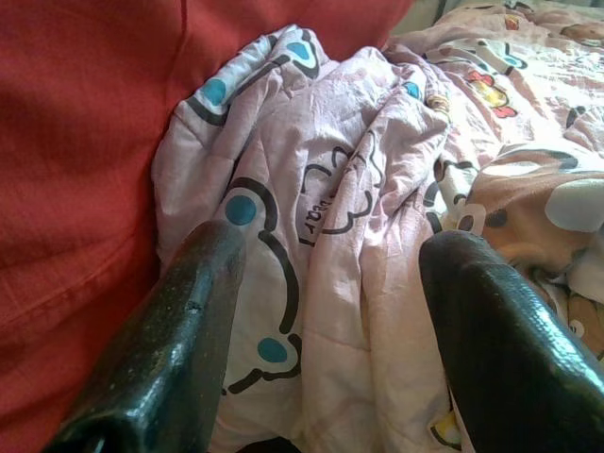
Is the quilt at x=349, y=189 less than 40 cm out from the lens?
Answer: Yes.
What's the camera depth reading for point x=111, y=39? Roughly is fine.
Answer: 20 cm.
distance from camera to point x=416, y=343? Roughly is fine.
Answer: 27 cm.
Say the depth of point x=492, y=208. Roughly is fine.
Answer: 26 cm.
Estimate the real-world distance between the quilt at x=349, y=189 and point x=60, y=386. Roughly is fine.
Answer: 29 cm.
Assess if point x=79, y=151 is at a larger distance from the camera than point x=60, y=386.
Answer: No.
